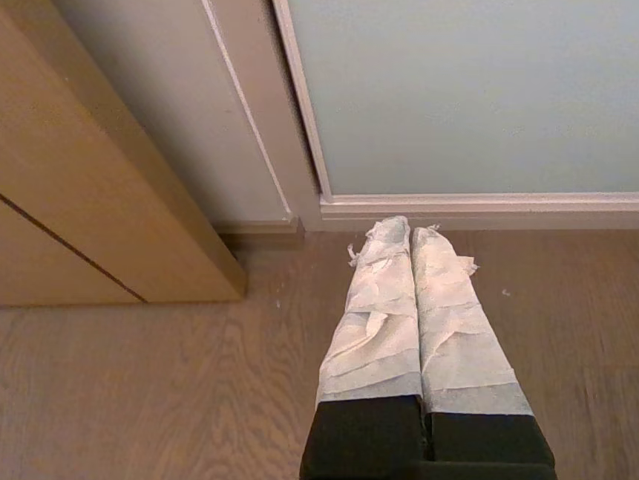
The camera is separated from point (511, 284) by 0.733 m.
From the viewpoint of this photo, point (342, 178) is 0.721 m away.
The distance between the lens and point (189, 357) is 0.755 m.
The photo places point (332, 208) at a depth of 0.771 m.
